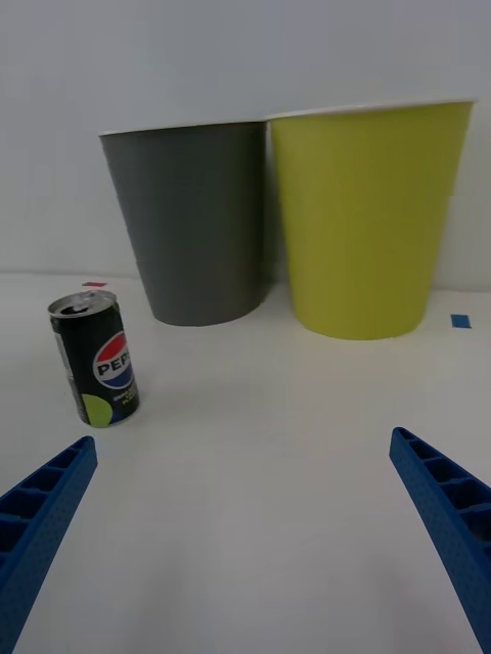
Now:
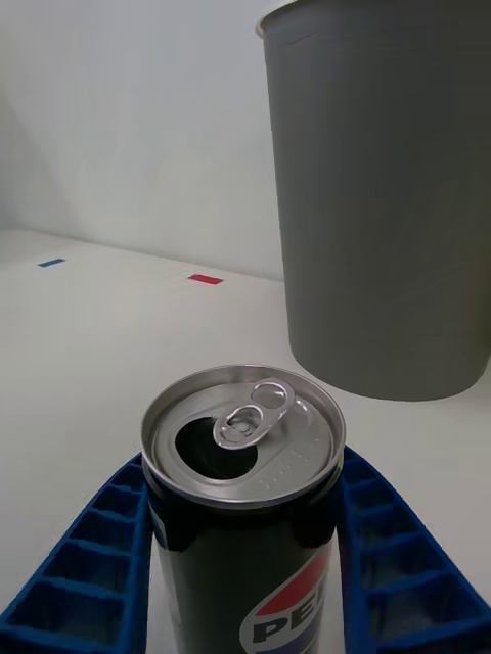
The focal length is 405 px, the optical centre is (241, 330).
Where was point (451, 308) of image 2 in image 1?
[220, 271]
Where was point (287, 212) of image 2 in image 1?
[132, 231]
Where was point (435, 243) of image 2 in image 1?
[201, 240]
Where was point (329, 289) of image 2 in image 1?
[159, 270]
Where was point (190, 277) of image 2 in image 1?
[84, 284]
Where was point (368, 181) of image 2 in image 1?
[163, 213]
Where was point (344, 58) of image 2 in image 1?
[139, 160]
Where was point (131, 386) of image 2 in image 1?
[53, 344]
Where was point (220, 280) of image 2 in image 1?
[105, 283]
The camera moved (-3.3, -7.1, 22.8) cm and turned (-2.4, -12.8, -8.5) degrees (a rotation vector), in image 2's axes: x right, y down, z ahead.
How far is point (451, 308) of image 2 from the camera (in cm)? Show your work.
Same point in image 1: (220, 271)
Lens distortion: small
Without the rotation = (220, 271) rotated by (2.4, 12.8, 8.5) degrees = (322, 257)
Disparity in x = 322 − 451 = -129 px
Pixels from centre = 322 − 241 = 81 px
Depth = (focal length × move right − pixels from centre × move ahead) ÷ disparity = (405 × (-3.3) − 81 × 22.8) ÷ (-129) = (-1336.5 − 1846.8) ÷ (-129) = -3183.3 ÷ (-129) = 24.7 cm
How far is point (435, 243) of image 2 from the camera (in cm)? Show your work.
Same point in image 1: (201, 240)
Lens distortion: small
Without the rotation = (201, 240) rotated by (2.4, 12.8, 8.5) degrees = (307, 223)
Disparity in x = 307 − 435 = -128 px
Pixels from centre = 307 − 241 = 66 px
Depth = (focal length × move right − pixels from centre × move ahead) ÷ disparity = (405 × (-3.3) − 66 × 22.8) ÷ (-128) = (-1336.5 − 1504.8) ÷ (-128) = -2841.3 ÷ (-128) = 22.2 cm
